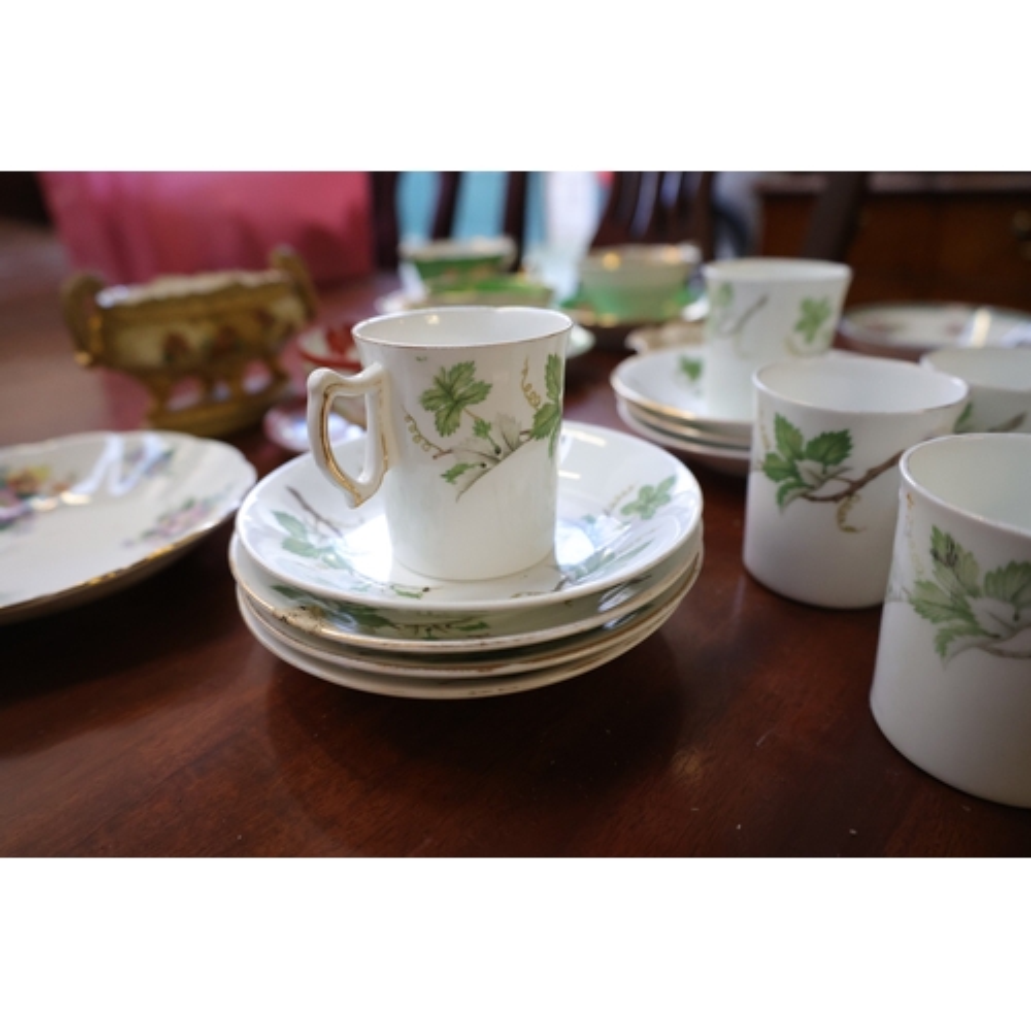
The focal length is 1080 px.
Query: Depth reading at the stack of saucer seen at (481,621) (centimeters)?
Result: It's 28.9 centimeters away.
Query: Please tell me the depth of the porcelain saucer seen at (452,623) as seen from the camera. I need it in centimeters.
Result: 28.8 centimeters or so.
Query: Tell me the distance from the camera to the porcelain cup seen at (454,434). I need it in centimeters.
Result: 31.8 centimeters or so.
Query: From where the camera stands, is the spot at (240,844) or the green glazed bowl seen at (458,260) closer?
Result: The spot at (240,844) is nearer.
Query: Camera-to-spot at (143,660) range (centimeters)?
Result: Somewhere near 33.5 centimeters.
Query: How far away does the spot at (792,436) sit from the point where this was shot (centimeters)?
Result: About 33.1 centimeters.
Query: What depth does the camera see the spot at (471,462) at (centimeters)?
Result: Somewhere near 32.2 centimeters.
